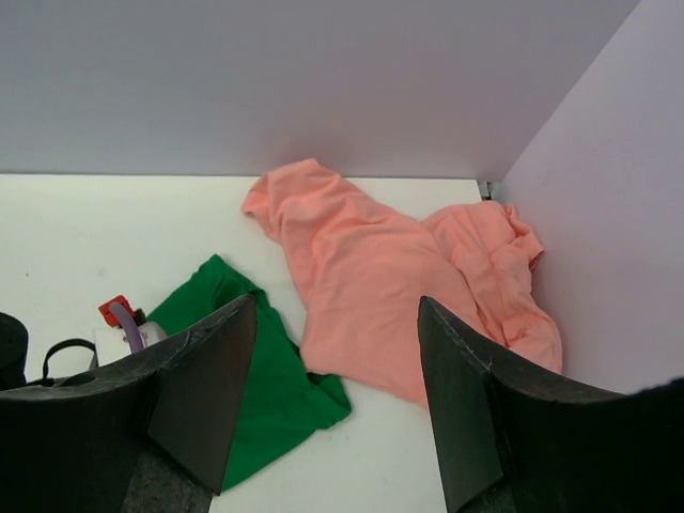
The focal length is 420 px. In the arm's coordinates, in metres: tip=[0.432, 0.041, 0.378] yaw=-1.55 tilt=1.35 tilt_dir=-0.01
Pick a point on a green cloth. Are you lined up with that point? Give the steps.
Green cloth: at (289, 403)
Where the gripper would land, going straight down: (309, 415)
Offset right in the picture: about -0.024 m
Offset up in the picture: about 0.011 m
Picture right, in the arm's axes = (cos(yaw), sin(yaw)) = (cos(-1.55), sin(-1.55)) = (0.021, -1.000)
Picture up, in the arm's axes = (-sin(yaw), cos(yaw)) = (1.000, 0.021)
Move = offset right * picture right + offset up * picture up = -0.024 * (0.021, -1.000) + 0.011 * (1.000, 0.021) = (0.010, 0.024) m
New position = tip + move = (0.432, 0.041) + (0.010, 0.024) = (0.442, 0.065) m
Length of the move = sqrt(0.010^2 + 0.024^2) = 0.026 m
Lined up (within 0.02 m)? 0.026 >= 0.02, so no
